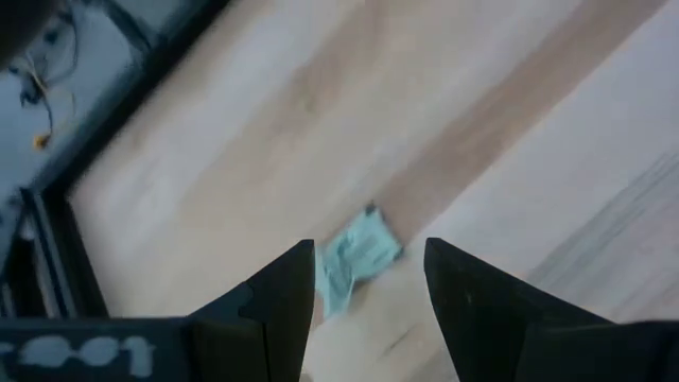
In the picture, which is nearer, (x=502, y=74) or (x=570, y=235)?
(x=570, y=235)

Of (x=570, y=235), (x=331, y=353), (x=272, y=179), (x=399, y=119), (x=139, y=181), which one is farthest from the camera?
(x=139, y=181)

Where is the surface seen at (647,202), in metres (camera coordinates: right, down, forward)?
(0.124, 0.003, 0.138)

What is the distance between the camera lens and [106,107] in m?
0.265

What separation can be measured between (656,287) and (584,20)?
0.413 feet

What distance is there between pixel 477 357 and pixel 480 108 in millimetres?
133

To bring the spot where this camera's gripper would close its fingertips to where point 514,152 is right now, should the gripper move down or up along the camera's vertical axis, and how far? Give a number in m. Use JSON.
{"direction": "up", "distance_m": 0.039}

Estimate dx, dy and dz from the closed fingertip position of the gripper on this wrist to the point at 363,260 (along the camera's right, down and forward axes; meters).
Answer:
(0.001, 0.014, 0.064)

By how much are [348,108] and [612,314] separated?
157 mm

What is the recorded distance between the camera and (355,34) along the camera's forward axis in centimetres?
21.5

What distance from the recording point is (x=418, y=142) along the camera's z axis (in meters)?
0.181

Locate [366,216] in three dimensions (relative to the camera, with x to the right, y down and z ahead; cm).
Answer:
(1.3, 1.2, 17.9)

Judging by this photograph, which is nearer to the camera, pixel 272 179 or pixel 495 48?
pixel 495 48

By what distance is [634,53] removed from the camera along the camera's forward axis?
0.154 metres

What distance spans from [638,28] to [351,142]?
145 millimetres

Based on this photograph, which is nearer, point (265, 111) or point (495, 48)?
point (495, 48)

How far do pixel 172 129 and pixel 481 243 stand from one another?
0.225m

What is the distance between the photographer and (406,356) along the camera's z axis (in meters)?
0.156

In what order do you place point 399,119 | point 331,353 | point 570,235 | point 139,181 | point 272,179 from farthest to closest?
1. point 139,181
2. point 272,179
3. point 399,119
4. point 331,353
5. point 570,235

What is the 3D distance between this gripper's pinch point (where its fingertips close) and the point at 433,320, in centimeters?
6.8

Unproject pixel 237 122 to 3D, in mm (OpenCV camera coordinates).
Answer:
(-71, -49, 233)

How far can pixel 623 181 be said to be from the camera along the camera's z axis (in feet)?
0.470

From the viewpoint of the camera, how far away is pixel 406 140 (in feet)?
0.603

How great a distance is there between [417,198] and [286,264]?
0.104 m

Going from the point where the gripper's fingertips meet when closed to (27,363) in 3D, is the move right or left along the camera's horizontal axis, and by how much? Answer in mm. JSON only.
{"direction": "left", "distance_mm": 42}

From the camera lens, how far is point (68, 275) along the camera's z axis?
23.8 centimetres

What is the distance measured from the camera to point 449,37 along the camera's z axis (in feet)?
0.625
